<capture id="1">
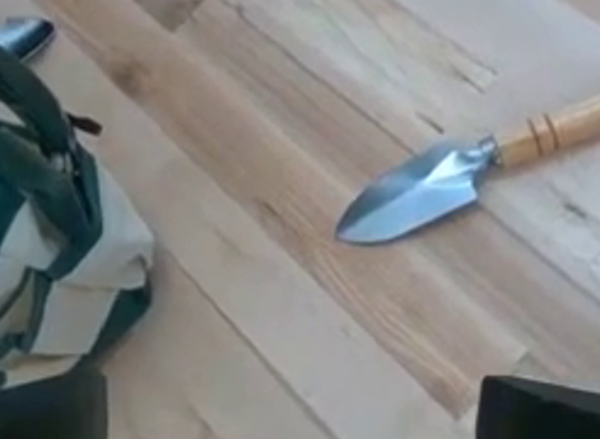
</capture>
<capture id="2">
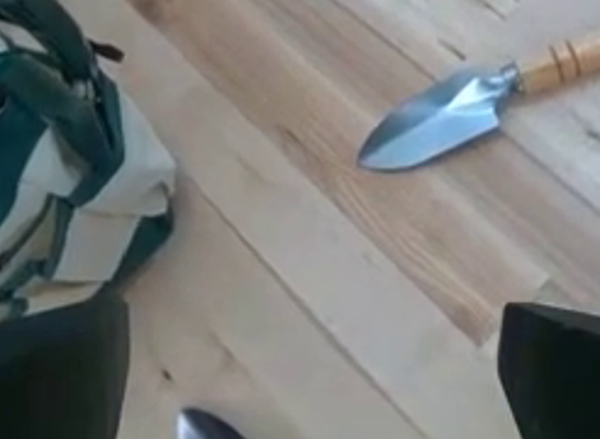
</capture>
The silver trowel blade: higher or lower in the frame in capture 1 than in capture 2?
lower

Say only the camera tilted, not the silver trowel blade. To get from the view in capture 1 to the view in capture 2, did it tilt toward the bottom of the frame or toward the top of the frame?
toward the bottom of the frame

